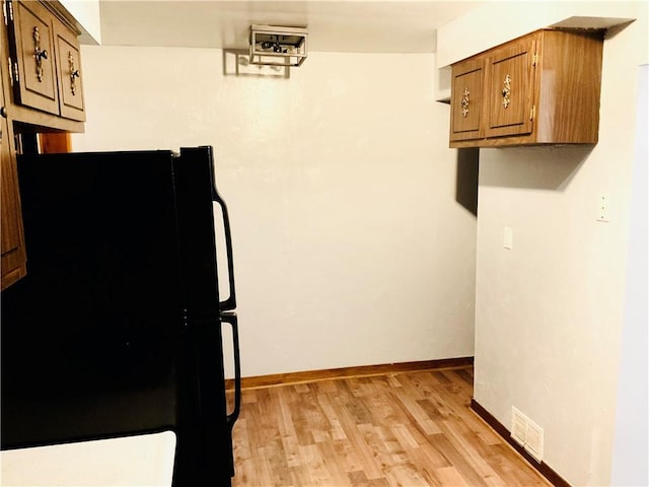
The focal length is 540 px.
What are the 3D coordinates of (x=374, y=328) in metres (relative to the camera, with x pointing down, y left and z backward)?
(0.63, -0.38, -4.03)

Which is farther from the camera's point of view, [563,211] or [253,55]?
[253,55]

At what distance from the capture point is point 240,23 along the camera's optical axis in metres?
2.91

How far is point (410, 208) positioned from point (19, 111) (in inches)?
114

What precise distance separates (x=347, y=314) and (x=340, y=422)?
88cm

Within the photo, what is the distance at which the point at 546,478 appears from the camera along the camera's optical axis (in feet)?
8.80

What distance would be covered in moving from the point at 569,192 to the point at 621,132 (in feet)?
1.25

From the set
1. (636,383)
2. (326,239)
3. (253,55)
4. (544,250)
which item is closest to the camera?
(636,383)

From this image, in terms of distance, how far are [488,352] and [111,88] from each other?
2.85 metres

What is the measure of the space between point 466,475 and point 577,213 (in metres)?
1.41

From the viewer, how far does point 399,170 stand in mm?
3877

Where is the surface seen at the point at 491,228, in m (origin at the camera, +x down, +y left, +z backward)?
(-0.09, -0.97, -3.14)

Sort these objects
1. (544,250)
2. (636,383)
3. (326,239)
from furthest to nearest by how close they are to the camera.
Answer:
1. (326,239)
2. (544,250)
3. (636,383)

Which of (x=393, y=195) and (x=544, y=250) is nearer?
(x=544, y=250)

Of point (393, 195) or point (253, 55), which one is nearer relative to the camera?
point (253, 55)

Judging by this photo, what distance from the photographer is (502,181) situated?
302cm

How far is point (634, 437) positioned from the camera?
2275 millimetres

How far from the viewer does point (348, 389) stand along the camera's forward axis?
3.83 metres

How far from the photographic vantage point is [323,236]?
12.6ft

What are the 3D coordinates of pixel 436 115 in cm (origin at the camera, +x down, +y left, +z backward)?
(-92, -80, -386)

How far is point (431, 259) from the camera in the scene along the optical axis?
13.2 ft

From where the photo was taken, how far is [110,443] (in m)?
1.33

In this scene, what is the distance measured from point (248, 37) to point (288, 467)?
243 centimetres
